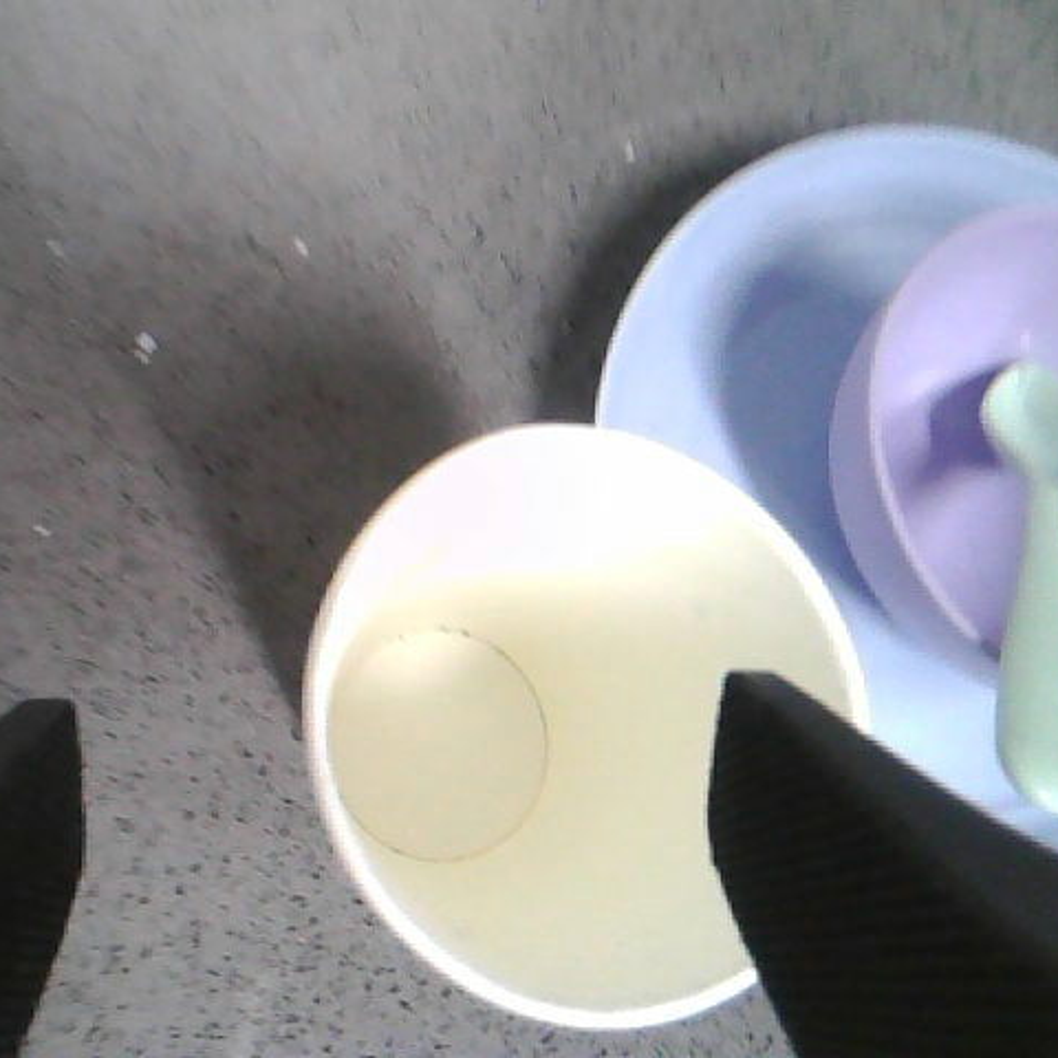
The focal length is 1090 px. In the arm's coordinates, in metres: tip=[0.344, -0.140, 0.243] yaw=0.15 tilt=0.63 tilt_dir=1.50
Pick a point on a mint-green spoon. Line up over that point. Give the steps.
Mint-green spoon: at (1026, 413)
Where the gripper would land: (333, 749)
Error right in the image ≈ 0.213 m
Error up in the image ≈ 0.095 m
Image right, in the arm's axes = (cos(yaw), sin(yaw)) = (cos(0.15), sin(0.15)) = (0.989, 0.149)
Image up, in the arm's axes = (-sin(yaw), cos(yaw)) = (-0.149, 0.989)
Move = error right * image right + error up * image up = 0.213 * (0.989, 0.149) + 0.095 * (-0.149, 0.989) = (0.197, 0.126) m
Target = tip + move = (0.344, -0.140) + (0.197, 0.126) = (0.541, -0.014) m
Length of the move = sqrt(0.197^2 + 0.126^2) = 0.234 m
Already lined up (within 0.02 m)? 0.234 >= 0.02, so no
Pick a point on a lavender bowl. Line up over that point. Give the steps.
Lavender bowl: at (1021, 285)
Where the gripper would land: (333, 749)
Error right in the image ≈ 0.200 m
Error up in the image ≈ 0.127 m
Image right, in the arm's axes = (cos(yaw), sin(yaw)) = (cos(0.15), sin(0.15)) = (0.989, 0.149)
Image up, in the arm's axes = (-sin(yaw), cos(yaw)) = (-0.149, 0.989)
Move = error right * image right + error up * image up = 0.200 * (0.989, 0.149) + 0.127 * (-0.149, 0.989) = (0.179, 0.155) m
Target = tip + move = (0.344, -0.140) + (0.179, 0.155) = (0.523, 0.015) m
Length of the move = sqrt(0.179^2 + 0.155^2) = 0.237 m
Already lined up (within 0.02 m)? 0.237 >= 0.02, so no
